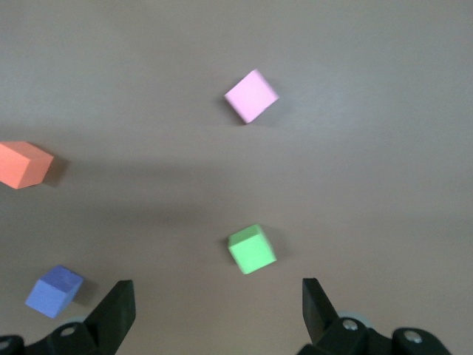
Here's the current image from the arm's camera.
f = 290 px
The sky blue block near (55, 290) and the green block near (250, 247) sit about 37 centimeters from each other.
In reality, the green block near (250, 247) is 7 centimeters wide.
